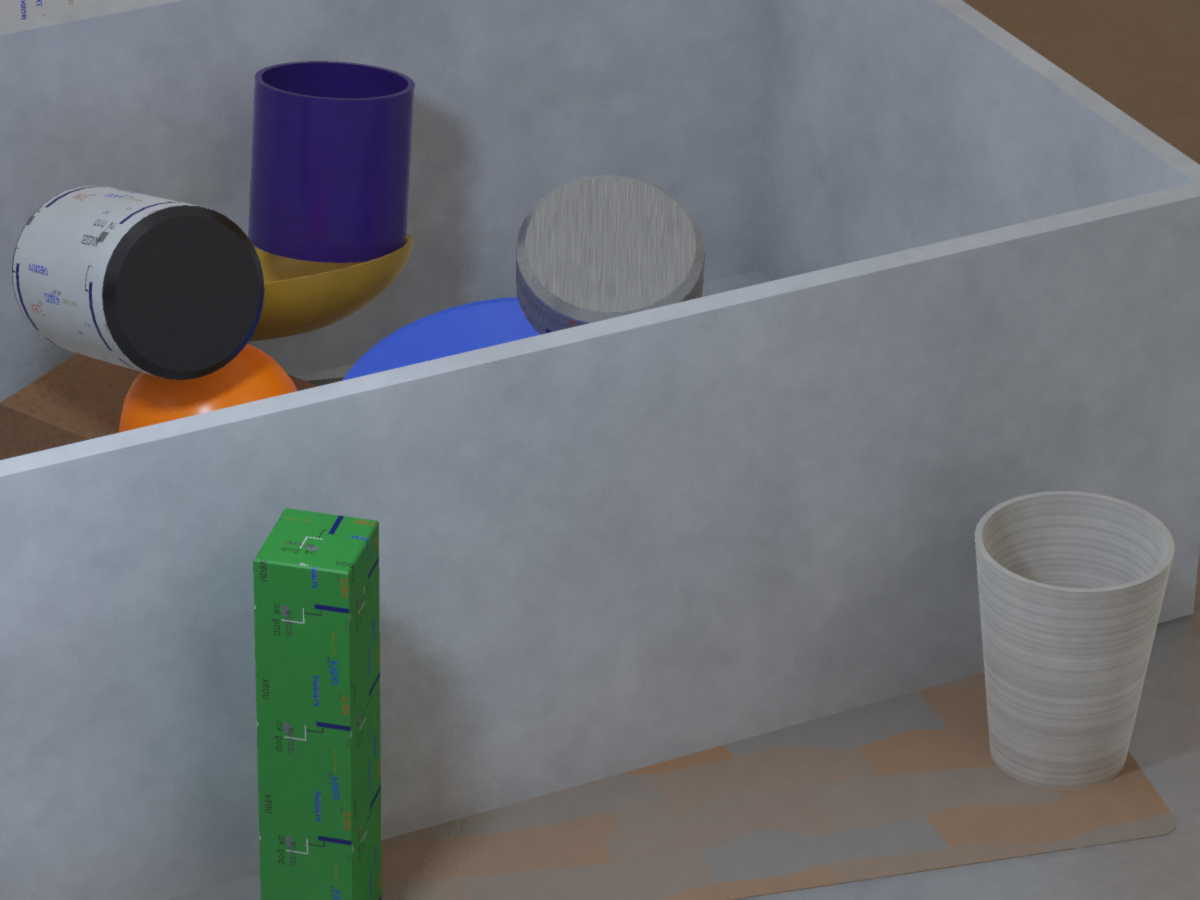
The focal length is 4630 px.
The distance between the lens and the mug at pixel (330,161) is 213 centimeters.
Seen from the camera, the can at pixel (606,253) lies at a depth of 208 centimeters.
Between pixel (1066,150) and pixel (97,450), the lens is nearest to pixel (97,450).
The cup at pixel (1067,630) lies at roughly 197 centimeters from the camera.
